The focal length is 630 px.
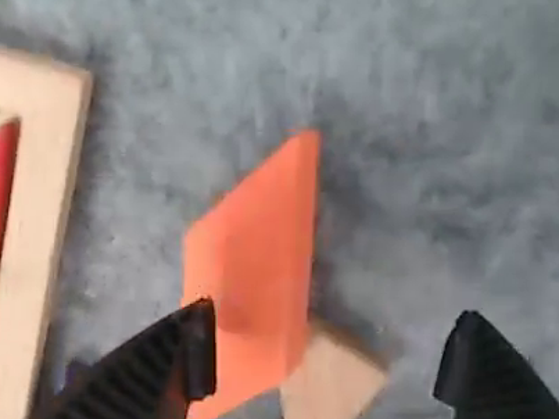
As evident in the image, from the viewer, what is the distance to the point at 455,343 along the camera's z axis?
0.11 m

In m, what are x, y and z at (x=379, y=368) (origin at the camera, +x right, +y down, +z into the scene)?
(0.021, 0.034, 0.137)

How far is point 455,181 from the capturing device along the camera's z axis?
129 mm

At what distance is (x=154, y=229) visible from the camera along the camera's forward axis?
0.429 feet

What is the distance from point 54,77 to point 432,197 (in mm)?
77

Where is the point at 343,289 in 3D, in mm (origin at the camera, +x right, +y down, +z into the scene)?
(14, 17, 138)

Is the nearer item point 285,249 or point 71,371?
point 285,249

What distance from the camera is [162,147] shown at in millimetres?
124

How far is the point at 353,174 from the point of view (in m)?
0.13

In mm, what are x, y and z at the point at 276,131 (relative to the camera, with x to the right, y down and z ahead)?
(-1, -15, 124)

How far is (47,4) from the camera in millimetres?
113

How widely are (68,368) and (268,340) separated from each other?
0.05 metres

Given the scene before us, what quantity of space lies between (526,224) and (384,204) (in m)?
0.03

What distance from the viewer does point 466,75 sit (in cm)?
12.2

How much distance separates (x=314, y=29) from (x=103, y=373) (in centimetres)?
7.1

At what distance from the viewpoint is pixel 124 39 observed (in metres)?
0.12

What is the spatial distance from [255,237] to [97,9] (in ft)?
0.17

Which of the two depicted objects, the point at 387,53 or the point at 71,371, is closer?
the point at 387,53

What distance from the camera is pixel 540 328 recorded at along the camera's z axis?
14.2cm

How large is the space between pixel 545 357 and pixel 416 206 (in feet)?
0.16
